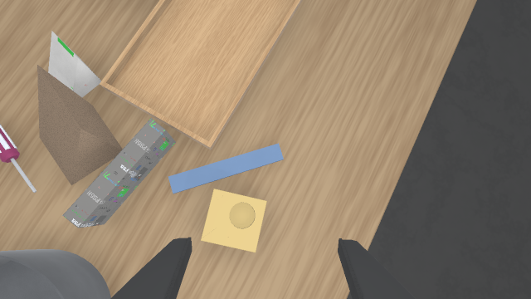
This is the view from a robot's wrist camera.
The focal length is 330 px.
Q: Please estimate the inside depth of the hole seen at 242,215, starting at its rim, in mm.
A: 7
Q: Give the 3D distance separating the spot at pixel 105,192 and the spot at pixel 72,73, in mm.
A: 165
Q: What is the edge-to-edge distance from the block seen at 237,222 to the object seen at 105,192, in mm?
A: 86
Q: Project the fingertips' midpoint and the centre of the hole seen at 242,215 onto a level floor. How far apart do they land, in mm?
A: 6
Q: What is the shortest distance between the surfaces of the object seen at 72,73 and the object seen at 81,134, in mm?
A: 14
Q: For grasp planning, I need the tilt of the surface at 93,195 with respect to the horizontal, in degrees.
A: 0
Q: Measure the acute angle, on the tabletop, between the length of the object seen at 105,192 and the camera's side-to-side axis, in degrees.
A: 52
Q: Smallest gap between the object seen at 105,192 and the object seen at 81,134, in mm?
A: 24
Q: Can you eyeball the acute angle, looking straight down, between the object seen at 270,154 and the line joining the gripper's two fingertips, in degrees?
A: 18
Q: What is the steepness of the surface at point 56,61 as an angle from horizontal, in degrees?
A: 54
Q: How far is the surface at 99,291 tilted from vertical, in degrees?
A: 6
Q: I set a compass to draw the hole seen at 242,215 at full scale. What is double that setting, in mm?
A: 33
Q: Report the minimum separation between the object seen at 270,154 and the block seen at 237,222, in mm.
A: 12
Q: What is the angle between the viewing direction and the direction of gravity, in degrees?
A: 11
